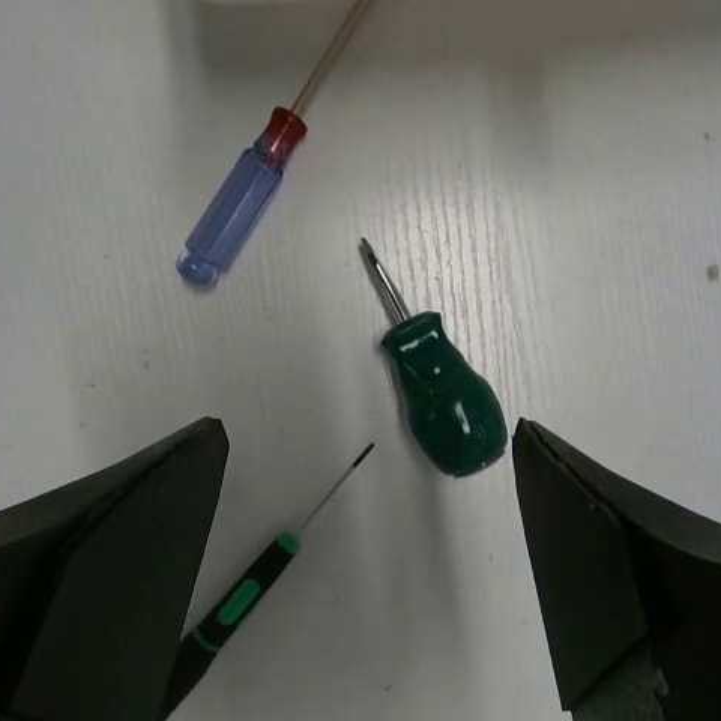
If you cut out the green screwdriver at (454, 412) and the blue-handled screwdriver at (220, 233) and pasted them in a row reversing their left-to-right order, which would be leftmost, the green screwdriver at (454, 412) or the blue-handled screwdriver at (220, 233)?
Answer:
the green screwdriver
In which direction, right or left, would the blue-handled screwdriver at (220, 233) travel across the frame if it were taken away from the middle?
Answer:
left
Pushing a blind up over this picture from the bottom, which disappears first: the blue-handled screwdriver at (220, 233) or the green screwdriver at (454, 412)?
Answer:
the green screwdriver
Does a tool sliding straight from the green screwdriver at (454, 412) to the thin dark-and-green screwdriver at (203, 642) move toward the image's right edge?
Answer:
no
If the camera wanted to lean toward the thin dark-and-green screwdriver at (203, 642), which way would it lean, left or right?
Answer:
left
